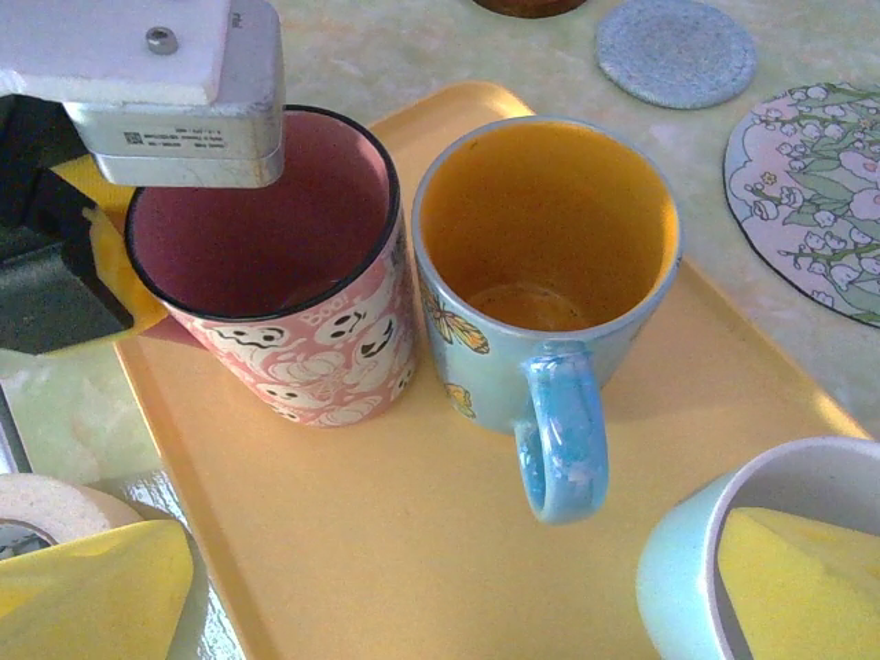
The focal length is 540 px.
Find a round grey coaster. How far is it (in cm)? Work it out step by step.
Pixel: (677, 54)
Endpoints: (598, 54), (755, 54)
Size in the image = 755 − 598 = 157 px
Real size ≈ 10.3 cm
Depth = focal length × real size / size in the image = 540 × 10.3 / 157 = 35.4 cm
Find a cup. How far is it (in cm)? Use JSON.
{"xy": [285, 274], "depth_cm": 25.9}
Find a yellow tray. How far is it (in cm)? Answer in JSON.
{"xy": [382, 539], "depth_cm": 23.3}
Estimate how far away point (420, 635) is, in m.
0.216
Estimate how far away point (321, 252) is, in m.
0.251
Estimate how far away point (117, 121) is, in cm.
11.6
